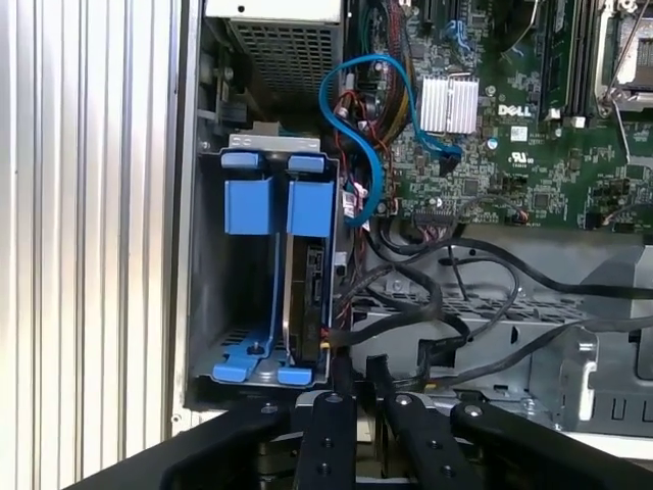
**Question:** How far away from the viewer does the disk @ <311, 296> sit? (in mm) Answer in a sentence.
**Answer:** As far as I can tell, the disk @ <311, 296> is 204 mm from the camera.

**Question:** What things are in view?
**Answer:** Open computer case, circuit board, cables, blue drive caddies, black gripper

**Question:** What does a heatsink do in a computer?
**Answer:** Draws heat away from chips

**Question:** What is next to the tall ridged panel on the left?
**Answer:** The open computer case

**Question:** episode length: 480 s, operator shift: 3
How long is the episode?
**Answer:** The episode is 480 s long.

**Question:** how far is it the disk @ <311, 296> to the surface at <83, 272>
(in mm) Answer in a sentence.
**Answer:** The straight-line distance between the disk @ <311, 296> and the surface at <83, 272> is 256 mm.

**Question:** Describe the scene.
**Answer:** A robot's black gripper reaches into an open computer case. Inside are blue drive caddies, a green circuit board with a silver heatsink, and a tangle of black and coloured cables. A pale ridged surface fills the left side.

